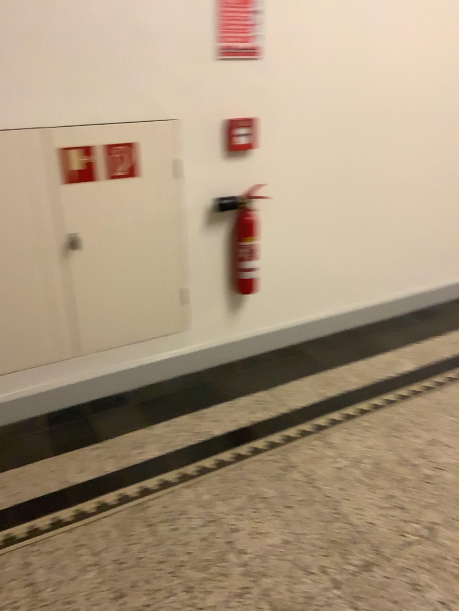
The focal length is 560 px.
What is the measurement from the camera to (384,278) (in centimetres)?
308

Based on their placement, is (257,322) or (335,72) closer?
(335,72)

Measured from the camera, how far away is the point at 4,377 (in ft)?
7.75

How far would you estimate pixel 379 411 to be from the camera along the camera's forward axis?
248cm

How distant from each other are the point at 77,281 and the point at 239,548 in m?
1.24

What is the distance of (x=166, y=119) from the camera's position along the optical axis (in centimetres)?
226

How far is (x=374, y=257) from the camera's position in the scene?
299 cm

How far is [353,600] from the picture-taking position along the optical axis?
161 centimetres

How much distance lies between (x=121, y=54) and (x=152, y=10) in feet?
0.66

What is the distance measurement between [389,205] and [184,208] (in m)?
1.14

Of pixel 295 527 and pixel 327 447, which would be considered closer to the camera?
pixel 295 527

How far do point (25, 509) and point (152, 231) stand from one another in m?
1.20

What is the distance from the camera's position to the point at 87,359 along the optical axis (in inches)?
98.5

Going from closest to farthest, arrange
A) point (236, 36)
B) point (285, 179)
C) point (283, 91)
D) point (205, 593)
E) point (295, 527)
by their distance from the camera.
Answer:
point (205, 593), point (295, 527), point (236, 36), point (283, 91), point (285, 179)

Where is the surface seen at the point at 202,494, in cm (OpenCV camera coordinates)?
(-10, 68, 201)

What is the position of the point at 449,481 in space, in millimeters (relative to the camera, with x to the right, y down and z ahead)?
(815, 651, 2067)

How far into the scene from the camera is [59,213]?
221 centimetres

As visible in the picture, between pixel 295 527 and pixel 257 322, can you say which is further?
pixel 257 322

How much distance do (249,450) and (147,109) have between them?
4.67 feet

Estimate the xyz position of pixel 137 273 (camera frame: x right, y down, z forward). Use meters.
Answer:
(-0.41, -0.14, 2.45)

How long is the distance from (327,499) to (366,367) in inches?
39.5

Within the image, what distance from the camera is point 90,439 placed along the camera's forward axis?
90.9 inches

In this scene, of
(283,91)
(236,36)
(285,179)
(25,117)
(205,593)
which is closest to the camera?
(205,593)
